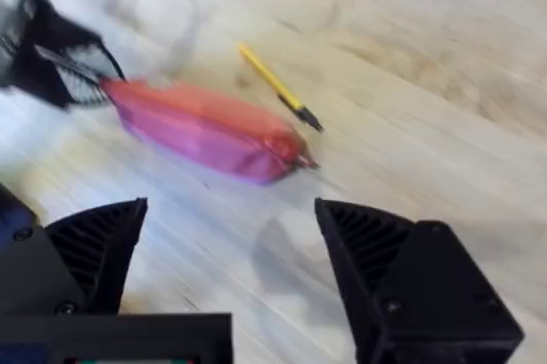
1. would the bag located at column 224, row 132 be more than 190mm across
nope
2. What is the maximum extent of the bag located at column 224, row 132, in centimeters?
23.2cm
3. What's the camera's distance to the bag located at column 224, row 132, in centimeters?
36.4cm
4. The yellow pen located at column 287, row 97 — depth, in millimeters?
421mm
